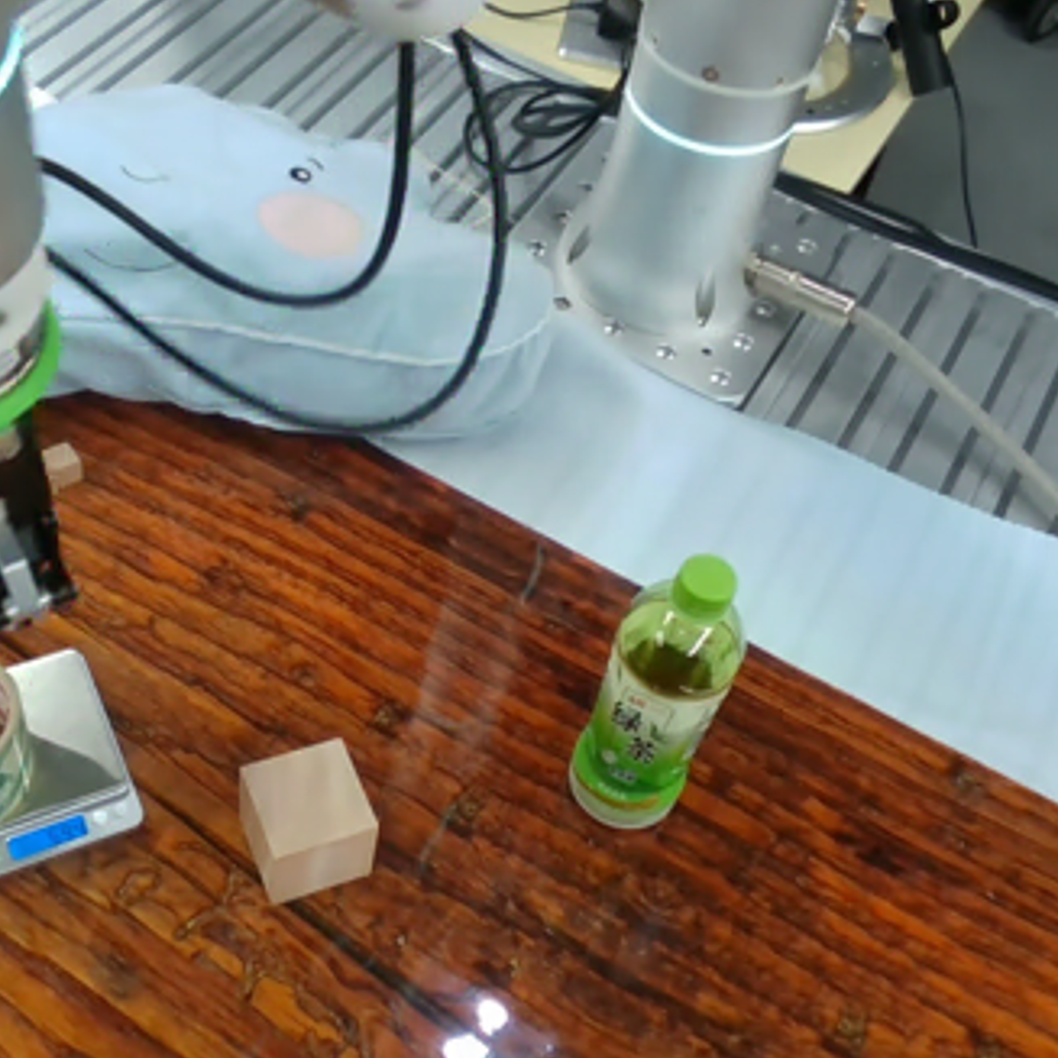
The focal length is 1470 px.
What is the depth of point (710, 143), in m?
1.012
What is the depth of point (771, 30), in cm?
94.2
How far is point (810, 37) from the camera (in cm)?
95.8
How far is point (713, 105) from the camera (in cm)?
98.9
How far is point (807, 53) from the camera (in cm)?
97.0
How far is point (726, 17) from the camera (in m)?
0.941
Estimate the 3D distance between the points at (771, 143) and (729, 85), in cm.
6.6
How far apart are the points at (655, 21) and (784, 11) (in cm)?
9.4
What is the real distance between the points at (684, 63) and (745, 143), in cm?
7.4
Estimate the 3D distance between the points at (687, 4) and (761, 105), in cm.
8.5
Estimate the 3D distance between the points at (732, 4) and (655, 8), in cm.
7.0
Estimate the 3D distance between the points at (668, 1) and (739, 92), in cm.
7.5
